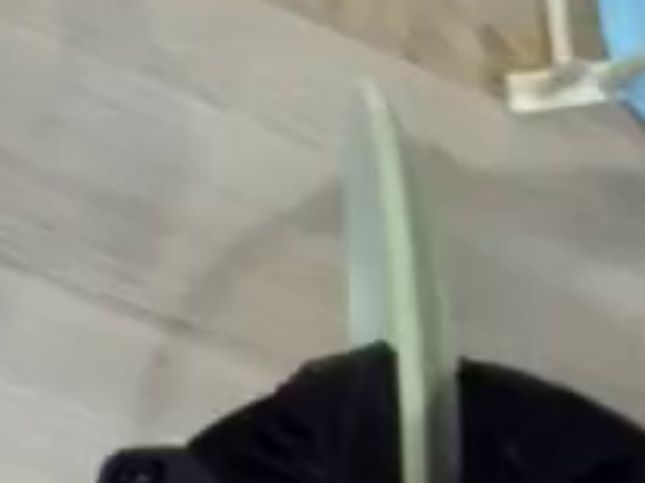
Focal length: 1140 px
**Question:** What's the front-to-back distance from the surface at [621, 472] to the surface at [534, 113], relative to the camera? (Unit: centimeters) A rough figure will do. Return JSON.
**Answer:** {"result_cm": 32}

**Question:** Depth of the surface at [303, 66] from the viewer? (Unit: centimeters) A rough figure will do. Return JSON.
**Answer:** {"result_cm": 46}

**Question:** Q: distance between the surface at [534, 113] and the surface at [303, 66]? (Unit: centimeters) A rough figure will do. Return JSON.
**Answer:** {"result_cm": 10}

